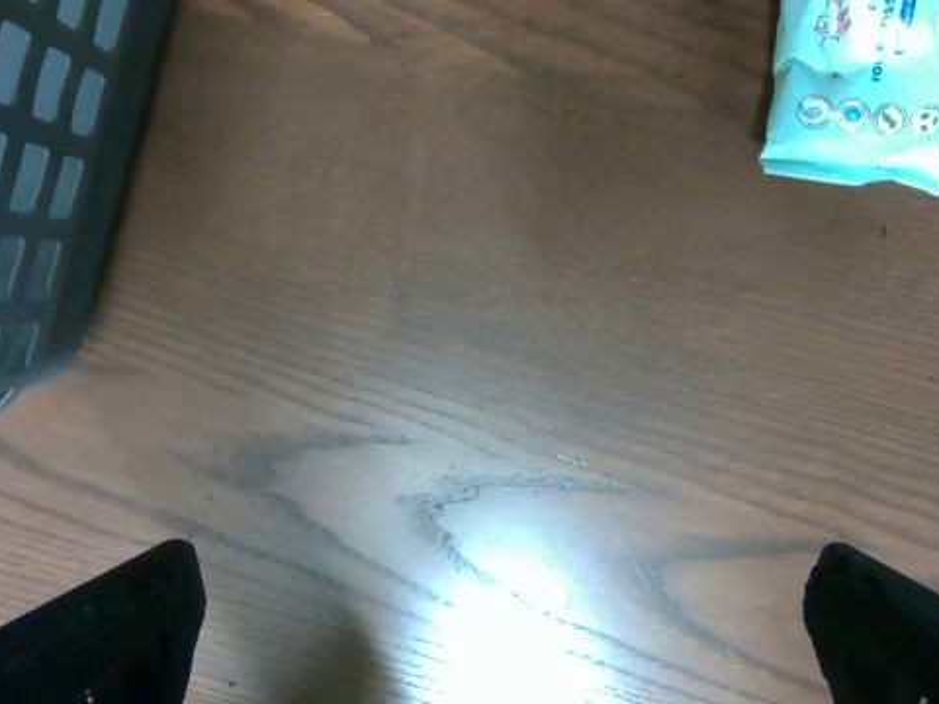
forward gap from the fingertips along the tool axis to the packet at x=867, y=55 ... 21 centimetres
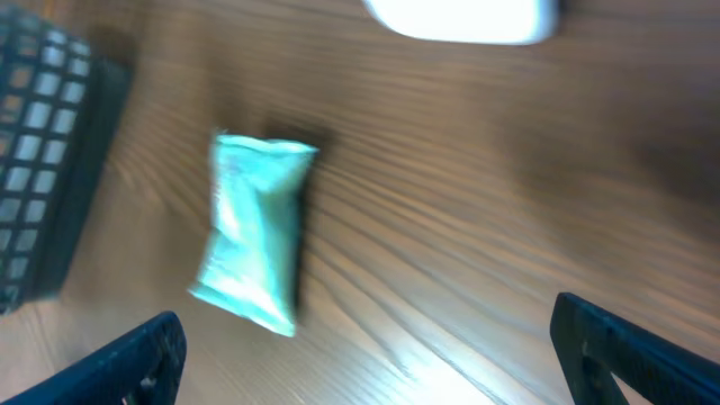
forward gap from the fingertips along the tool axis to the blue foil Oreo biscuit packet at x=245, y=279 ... 12 centimetres
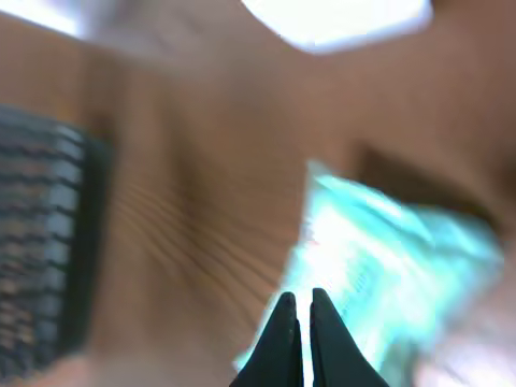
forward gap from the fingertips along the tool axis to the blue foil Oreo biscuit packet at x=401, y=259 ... 6 centimetres
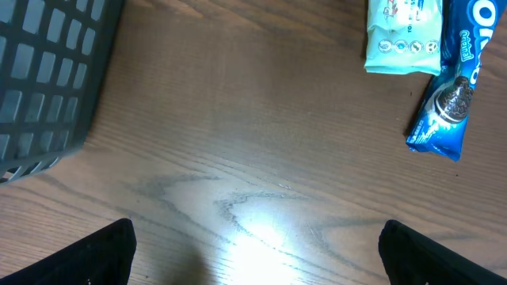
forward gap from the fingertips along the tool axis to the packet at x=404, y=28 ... 21 centimetres
